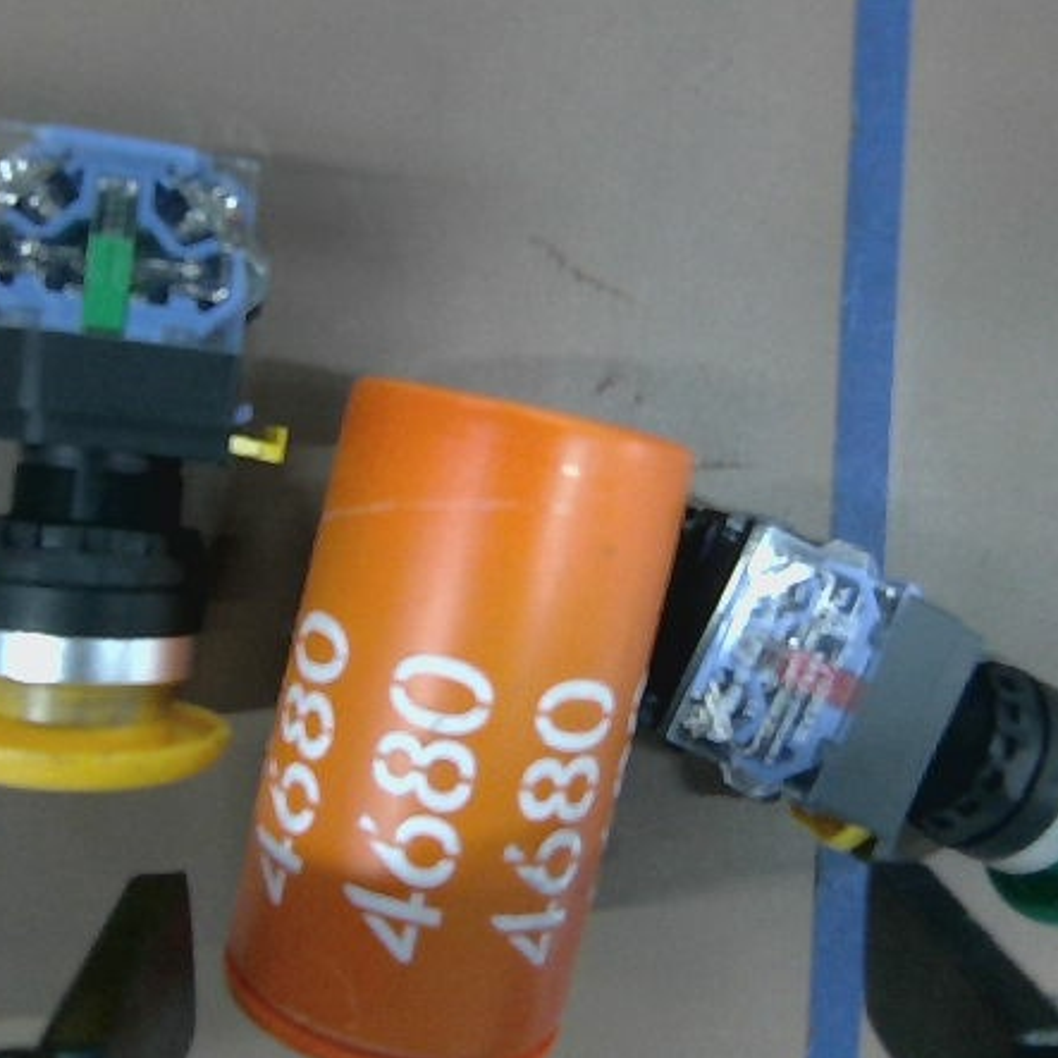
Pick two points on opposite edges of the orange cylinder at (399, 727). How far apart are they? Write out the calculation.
Physical span ~ 4.2 cm
Opposite edges: (279, 699), (619, 779)
Span in pixels = sqrt((619 - 279)**2 + (779 - 699)**2) = 349 px
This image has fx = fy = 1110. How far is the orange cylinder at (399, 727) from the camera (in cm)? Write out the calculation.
Distance from the camera = focal length * physical span / span in pixels = 1110 * 4.2 / 349 = 13.4 cm
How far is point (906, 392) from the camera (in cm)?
18.2
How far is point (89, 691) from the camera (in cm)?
13.1
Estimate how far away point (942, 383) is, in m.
0.183
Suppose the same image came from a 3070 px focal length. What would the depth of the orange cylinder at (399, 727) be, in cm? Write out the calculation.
Distance from the camera = focal length * physical span / span in pixels = 3070 * 4.2 / 349 = 36.9 cm
